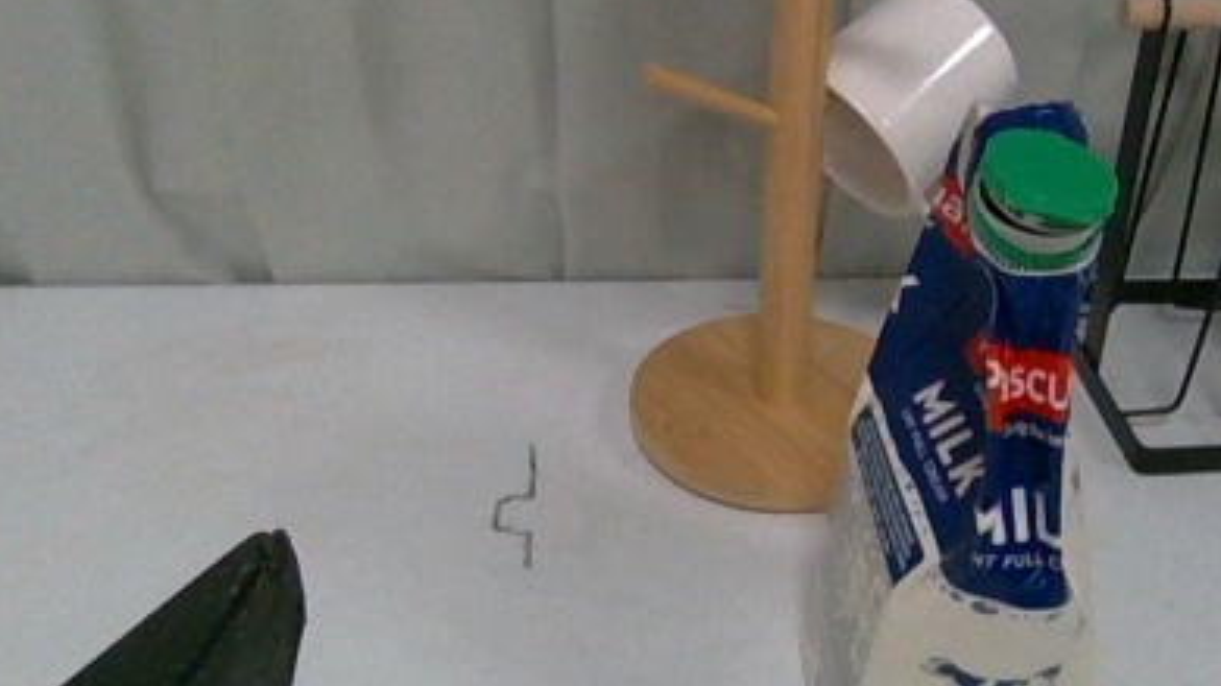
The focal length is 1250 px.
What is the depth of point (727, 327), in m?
0.557
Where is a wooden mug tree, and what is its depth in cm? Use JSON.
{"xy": [746, 396], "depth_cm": 51.5}
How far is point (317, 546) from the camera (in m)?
0.459
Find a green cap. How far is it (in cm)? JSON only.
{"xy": [1044, 192], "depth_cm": 26.6}
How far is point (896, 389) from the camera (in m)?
0.311
